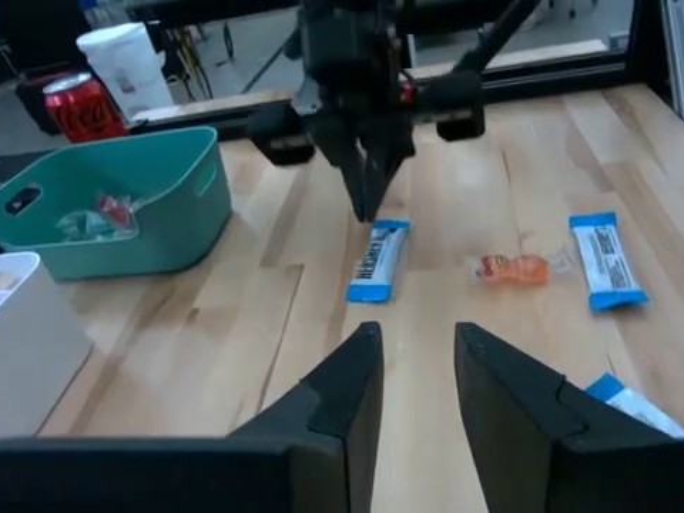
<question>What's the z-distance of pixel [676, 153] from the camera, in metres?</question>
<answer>0.395 m.</answer>
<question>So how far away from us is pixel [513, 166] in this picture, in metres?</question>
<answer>0.440 m.</answer>
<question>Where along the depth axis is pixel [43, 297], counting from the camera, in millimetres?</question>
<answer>326 mm.</answer>
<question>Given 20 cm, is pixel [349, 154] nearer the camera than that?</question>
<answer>No.</answer>
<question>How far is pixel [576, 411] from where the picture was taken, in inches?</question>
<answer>2.4 in.</answer>
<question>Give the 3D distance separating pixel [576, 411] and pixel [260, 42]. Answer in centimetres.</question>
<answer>475.7 cm.</answer>
